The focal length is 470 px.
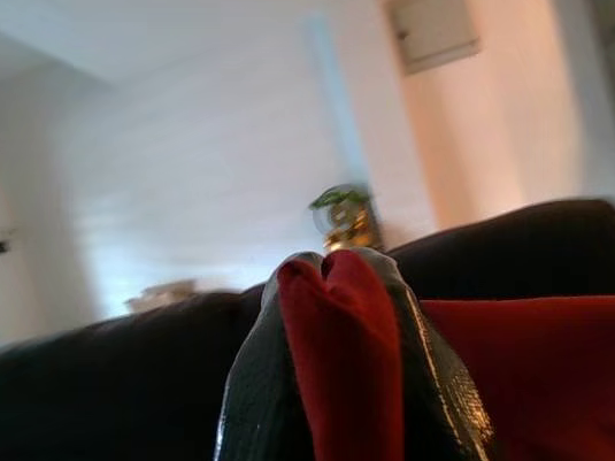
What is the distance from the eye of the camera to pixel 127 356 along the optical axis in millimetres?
825

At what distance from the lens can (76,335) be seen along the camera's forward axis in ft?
2.870

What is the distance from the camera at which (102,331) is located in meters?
0.860

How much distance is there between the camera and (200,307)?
2.751ft

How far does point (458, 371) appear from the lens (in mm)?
64
